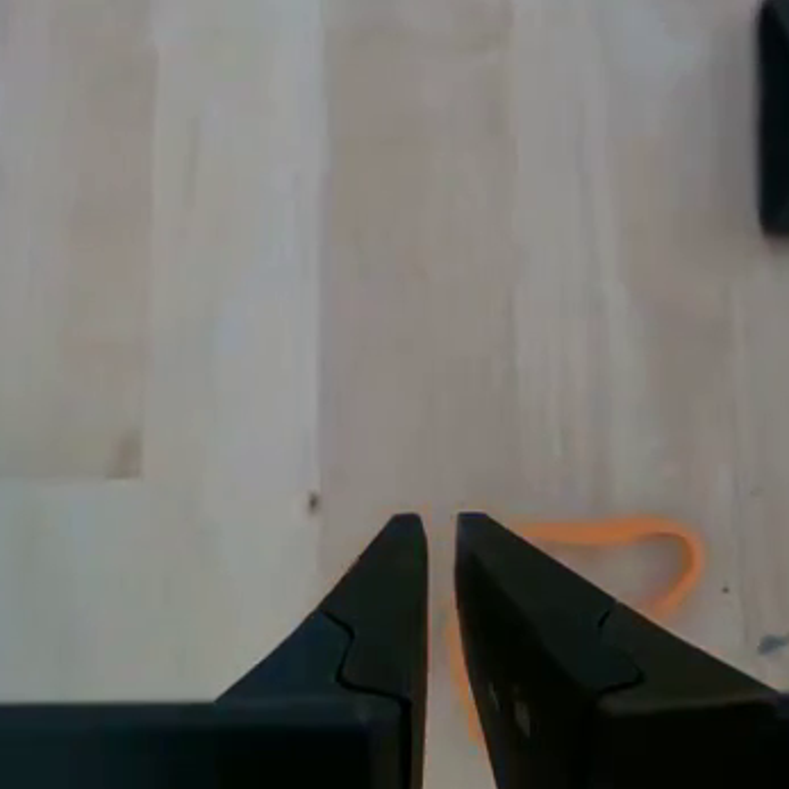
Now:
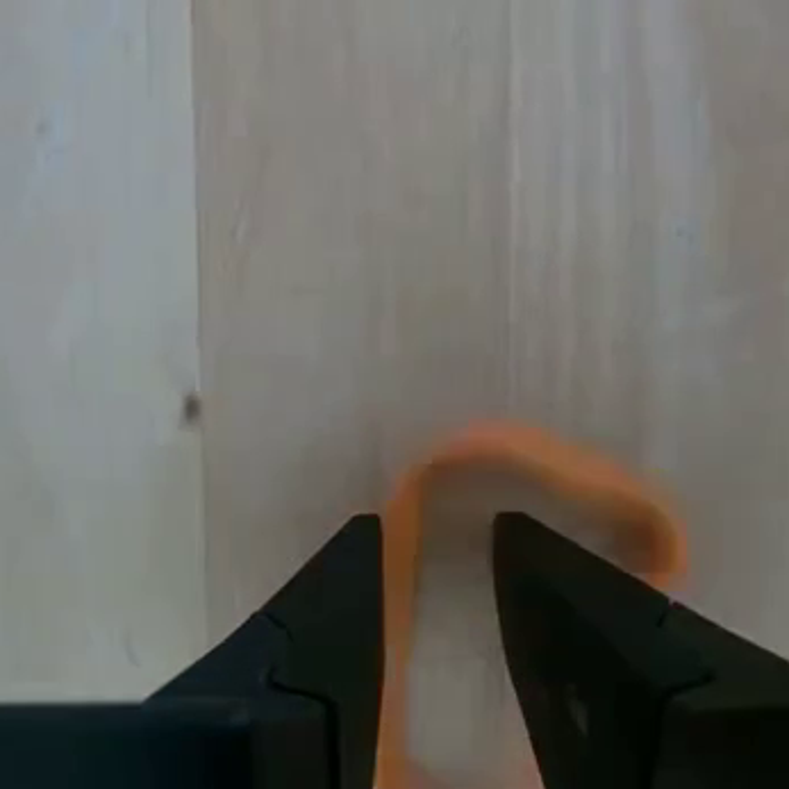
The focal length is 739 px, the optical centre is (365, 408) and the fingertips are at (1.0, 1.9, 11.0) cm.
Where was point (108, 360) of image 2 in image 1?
[259, 471]
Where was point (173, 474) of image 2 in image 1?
[300, 547]
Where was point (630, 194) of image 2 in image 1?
[593, 373]
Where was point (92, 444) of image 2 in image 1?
[246, 527]
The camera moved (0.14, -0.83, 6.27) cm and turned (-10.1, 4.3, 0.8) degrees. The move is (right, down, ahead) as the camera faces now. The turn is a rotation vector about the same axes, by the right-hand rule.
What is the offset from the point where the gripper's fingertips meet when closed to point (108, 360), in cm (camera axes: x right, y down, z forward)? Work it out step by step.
Match in image 1: (259, 471)
Lens distortion: small
With the camera's turn undone = (259, 471) rotated by (10.1, -4.3, -0.8) degrees = (201, 342)
Parallax in x = 201 - 108 = 93 px
Pixels from centre = 201 - 365 = -164 px
Depth = (focal length * move right - pixels from centre * move ahead) / parallax = (739 * 0.14 - (-164) * 6.27) / 93 = (103.46 - (-1028.28)) / 93 = 1131.74 / 93 = 12.2 cm
Right of the camera = (x - centre x) * depth / focal length = (108 - 365) * 12.2 / 739 = -4.2 cm
Down from the camera = (y - centre y) * depth / focal length = (360 - 408) * 12.2 / 739 = -0.8 cm
From the fingertips = (right, down, depth) - fingertips = (-4.2, -0.8, 12.2) - (1.0, 1.9, 11.0) = (-5.2, -2.7, 1.2) cm
If I closed now, would that point be between the fingertips? no
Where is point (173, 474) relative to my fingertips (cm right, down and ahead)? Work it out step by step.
Match in image 1: (300, 547)
Lens distortion: small
With the camera's turn undone = (300, 547) rotated by (10.1, -4.3, -0.8) degrees = (246, 417)
Parallax in x = 246 - 173 = 73 px
Pixels from centre = 246 - 365 = -119 px
Depth = (focal length * move right - pixels from centre * move ahead) / parallax = (739 * 0.14 - (-119) * 6.27) / 73 = (103.46 - (-746.13)) / 73 = 849.59 / 73 = 11.6 cm
Right of the camera = (x - centre x) * depth / focal length = (173 - 365) * 11.6 / 739 = -3.0 cm
Down from the camera = (y - centre y) * depth / focal length = (474 - 408) * 11.6 / 739 = 1.0 cm
From the fingertips = (right, down, depth) - fingertips = (-3.0, 1.0, 11.6) - (1.0, 1.9, 11.0) = (-4.0, -0.9, 0.6) cm
If I closed now, would that point be between the fingertips? maybe
